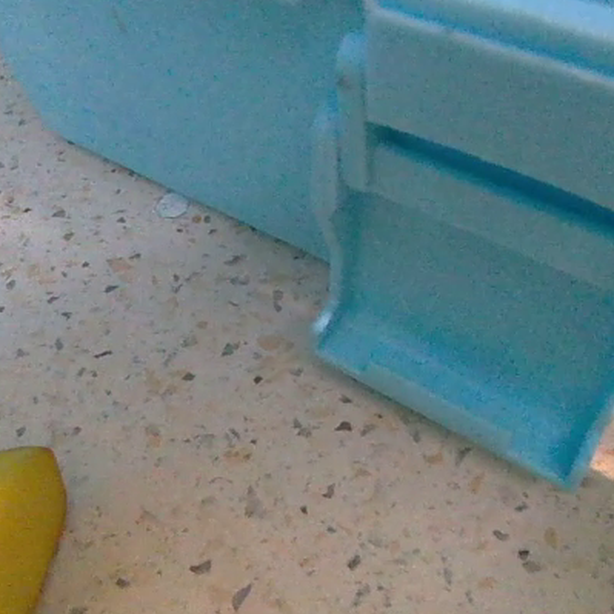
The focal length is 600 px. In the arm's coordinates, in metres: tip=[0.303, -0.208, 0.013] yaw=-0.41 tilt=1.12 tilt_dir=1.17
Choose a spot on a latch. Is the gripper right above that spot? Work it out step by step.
Latch: pixel (528, 180)
Spot straight below the gripper: (357, 493)
Gap right in the image ≈ 0.019 m
Gap up in the image ≈ 0.017 m
Image right, in the arm's axes = (cos(yaw), sin(yaw)) = (cos(-0.41), sin(-0.41)) = (0.917, -0.399)
Image up, in the arm's axes = (-sin(yaw), cos(yaw)) = (0.399, 0.917)
Move = gap right * image right + gap up * image up = 0.019 * (0.917, -0.399) + 0.017 * (0.399, 0.917) = (0.024, 0.008) m
New position = tip + move = (0.303, -0.208) + (0.024, 0.008) = (0.327, -0.200) m
Distance to move = sqrt(0.024^2 + 0.008^2) = 0.025 m
Lined up (within 0.02 m)? 0.025 >= 0.02, so no
